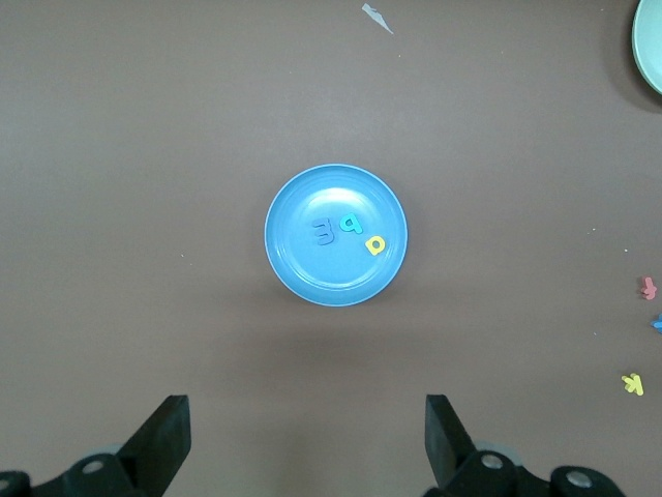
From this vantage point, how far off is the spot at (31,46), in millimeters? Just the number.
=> 554
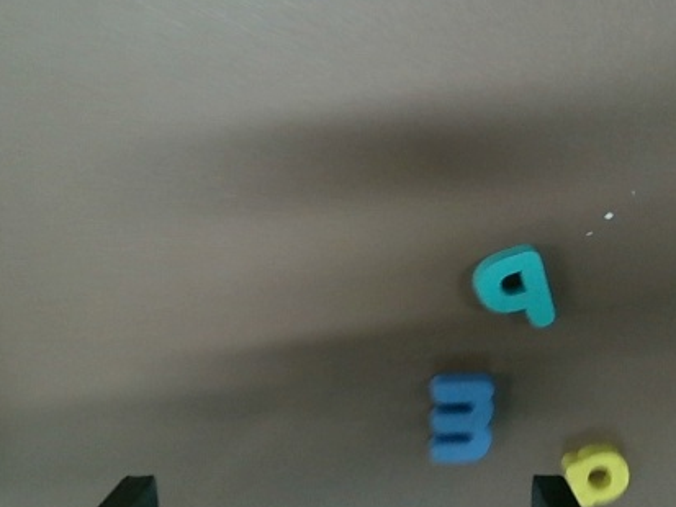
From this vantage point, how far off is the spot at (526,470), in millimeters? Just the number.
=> 261
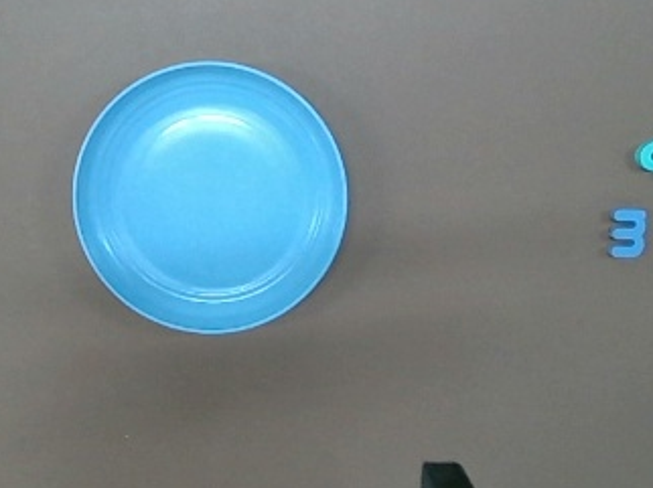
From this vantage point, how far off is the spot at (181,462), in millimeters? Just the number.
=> 617
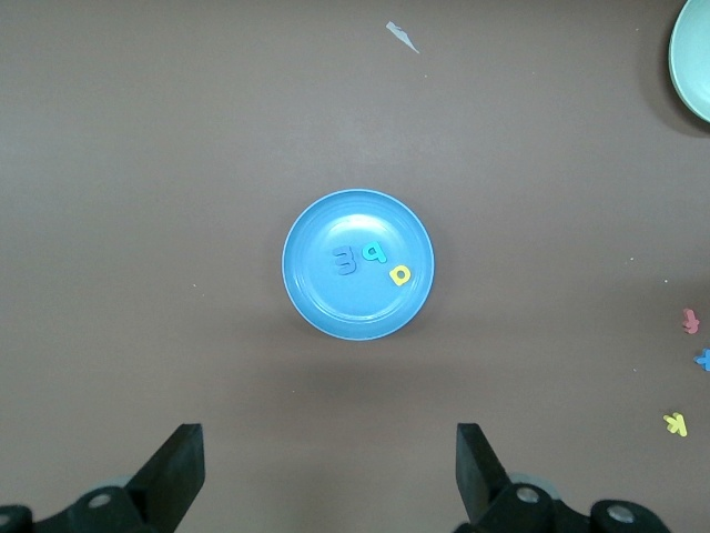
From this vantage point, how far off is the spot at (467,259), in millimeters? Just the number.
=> 576
